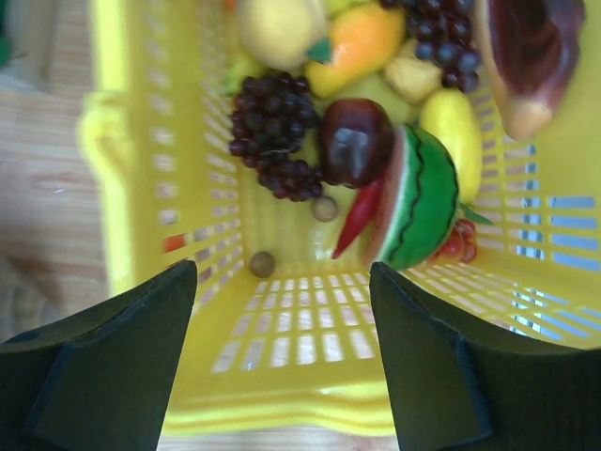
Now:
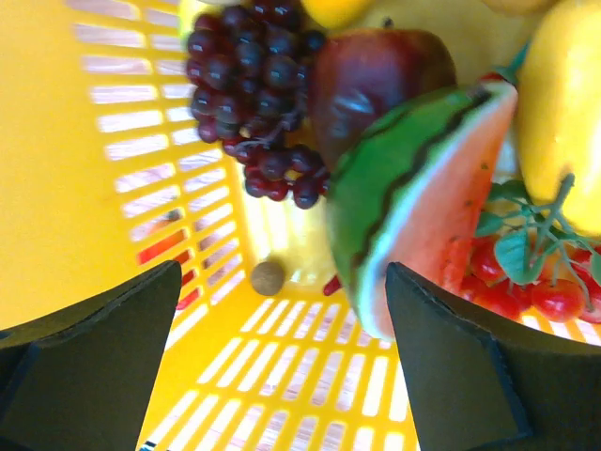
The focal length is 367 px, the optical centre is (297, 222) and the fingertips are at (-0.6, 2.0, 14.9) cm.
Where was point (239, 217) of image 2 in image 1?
[242, 217]
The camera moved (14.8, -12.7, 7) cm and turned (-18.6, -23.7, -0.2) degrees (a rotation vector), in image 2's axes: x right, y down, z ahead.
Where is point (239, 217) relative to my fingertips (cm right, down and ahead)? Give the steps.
In image 1: (242, 217)
Lens distortion: small
Corrected for the turn = (242, 217) rotated by (18.6, 23.7, 0.2) degrees = (400, 89)
Disparity in x = 400 - 239 = 161 px
Pixels from centre = 400 - 297 = 103 px
Depth = (focal length * move right - pixels from centre * move ahead) / disparity = (367 * 14.8 - 103 * 7) / 161 = (5431.6 - 721) / 161 = 4710.6 / 161 = 29.3 cm
Right of the camera = (x - centre x) * depth / focal length = (239 - 297) * 29.3 / 367 = -4.6 cm
Down from the camera = (y - centre y) * depth / focal length = (217 - 222) * 29.3 / 367 = -0.4 cm
Offset = (right, down, depth) - fingertips = (-4.6, -0.4, 29.3) - (-0.6, 2.0, 14.9) = (-4.0, -2.4, 14.4) cm
Between the fingers? no
